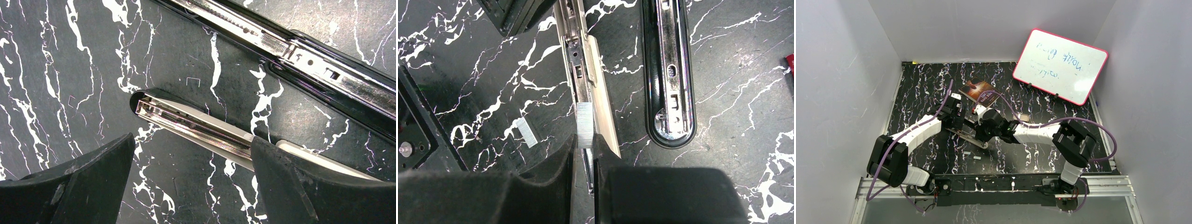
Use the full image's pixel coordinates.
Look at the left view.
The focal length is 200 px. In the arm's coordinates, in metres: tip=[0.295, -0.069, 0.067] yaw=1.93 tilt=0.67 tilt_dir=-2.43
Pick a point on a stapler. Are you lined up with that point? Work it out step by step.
Stapler: pixel (196, 126)
Where the gripper would land if lowered vertically: (203, 122)
Offset right in the image ≈ -0.006 m
Offset up in the image ≈ -0.004 m
Image right, in the arm's axes = (cos(yaw), sin(yaw)) = (cos(1.93), sin(1.93)) = (-0.352, 0.936)
Image up, in the arm's axes = (-sin(yaw), cos(yaw)) = (-0.936, -0.352)
Move = offset right * image right + offset up * image up = -0.006 * (-0.352, 0.936) + (-0.004) * (-0.936, -0.352) = (0.006, -0.004) m
New position = tip + move = (0.295, -0.069) + (0.006, -0.004) = (0.301, -0.073) m
Length of the move = sqrt(0.006^2 + (-0.004)^2) = 0.007 m
Lined up (within 0.02 m)? 0.007 < 0.02, so yes
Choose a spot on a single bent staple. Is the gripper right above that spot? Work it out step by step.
Single bent staple: pixel (193, 78)
Where the gripper would land if lowered vertically: (203, 122)
Offset right in the image ≈ -0.011 m
Offset up in the image ≈ 0.039 m
Image right, in the arm's axes = (cos(yaw), sin(yaw)) = (cos(1.93), sin(1.93)) = (-0.352, 0.936)
Image up, in the arm's axes = (-sin(yaw), cos(yaw)) = (-0.936, -0.352)
Move = offset right * image right + offset up * image up = -0.011 * (-0.352, 0.936) + 0.039 * (-0.936, -0.352) = (-0.033, -0.024) m
New position = tip + move = (0.295, -0.069) + (-0.033, -0.024) = (0.262, -0.093) m
Length of the move = sqrt((-0.033)^2 + (-0.024)^2) = 0.041 m
Lined up (within 0.02 m)? 0.041 >= 0.02, so no
